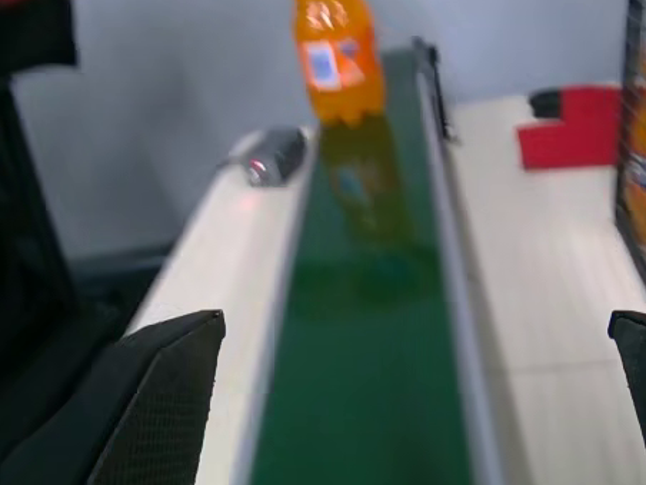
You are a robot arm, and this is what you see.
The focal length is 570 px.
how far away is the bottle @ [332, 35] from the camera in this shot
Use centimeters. 45.8 centimeters
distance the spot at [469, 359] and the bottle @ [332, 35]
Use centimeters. 32.3 centimeters
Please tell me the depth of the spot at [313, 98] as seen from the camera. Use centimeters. 48.8 centimeters
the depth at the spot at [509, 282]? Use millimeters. 364 millimeters
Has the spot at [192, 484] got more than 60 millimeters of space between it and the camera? yes
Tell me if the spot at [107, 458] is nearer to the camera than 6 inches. yes
